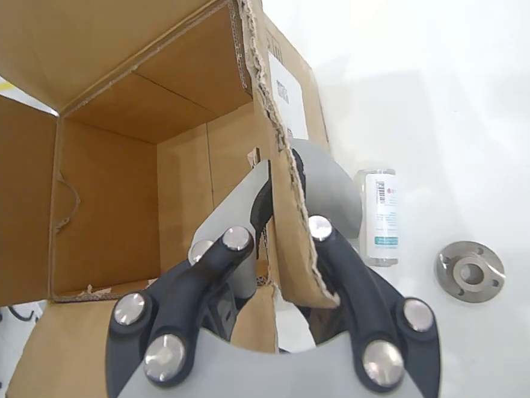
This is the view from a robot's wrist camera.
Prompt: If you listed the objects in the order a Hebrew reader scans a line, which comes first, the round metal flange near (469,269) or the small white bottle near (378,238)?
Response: The round metal flange.

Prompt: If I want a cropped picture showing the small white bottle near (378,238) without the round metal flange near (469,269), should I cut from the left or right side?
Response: Right.

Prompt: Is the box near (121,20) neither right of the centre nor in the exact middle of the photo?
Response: Yes.

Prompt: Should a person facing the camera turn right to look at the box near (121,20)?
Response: Yes.

